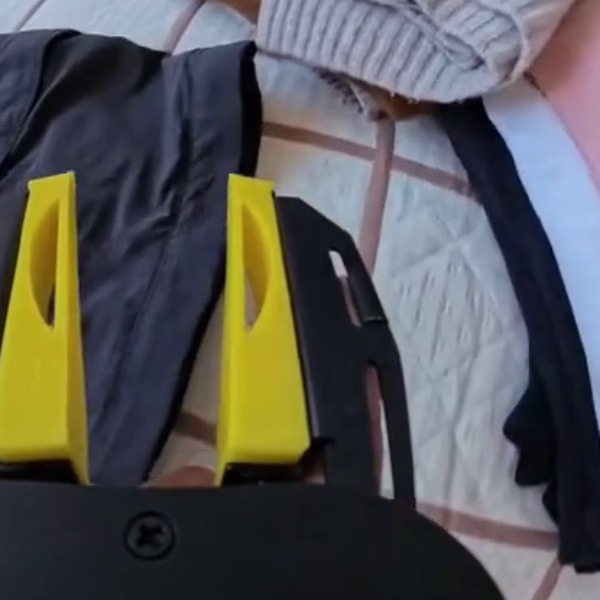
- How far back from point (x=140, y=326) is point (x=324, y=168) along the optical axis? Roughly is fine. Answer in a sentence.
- Taking point (x=140, y=326) as the reference, point (x=324, y=168) is farther away by 36 millimeters.
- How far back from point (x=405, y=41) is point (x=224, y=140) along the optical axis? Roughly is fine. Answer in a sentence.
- Taking point (x=405, y=41) as the reference, point (x=224, y=140) is farther away by 44 millimeters.
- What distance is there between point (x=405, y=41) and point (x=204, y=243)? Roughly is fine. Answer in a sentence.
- A straight line from point (x=405, y=41) to point (x=204, y=243) would be 167 millimeters long.
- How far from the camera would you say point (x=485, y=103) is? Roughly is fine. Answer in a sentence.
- The estimated depth of point (x=485, y=103) from the camera is 220 millimeters.
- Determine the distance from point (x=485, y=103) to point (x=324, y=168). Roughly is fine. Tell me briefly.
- Straight-line distance, point (x=485, y=103) to point (x=324, y=168): 110 millimeters.
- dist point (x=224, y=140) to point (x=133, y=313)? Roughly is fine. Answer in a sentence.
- The segment joining point (x=224, y=140) and point (x=133, y=313) has a length of 124 millimeters.
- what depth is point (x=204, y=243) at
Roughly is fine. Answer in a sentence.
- The range from the camera to point (x=204, y=243) is 235 millimeters.
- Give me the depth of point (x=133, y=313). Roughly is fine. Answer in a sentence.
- From where the picture was taken, point (x=133, y=313) is about 225 millimeters away.
